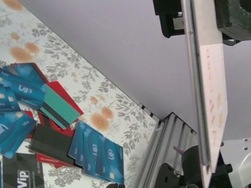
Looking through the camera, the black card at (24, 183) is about 36.6 centimeters away.
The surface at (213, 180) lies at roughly 38.3 centimeters from the camera.
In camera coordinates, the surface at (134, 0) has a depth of 66.0 centimeters.
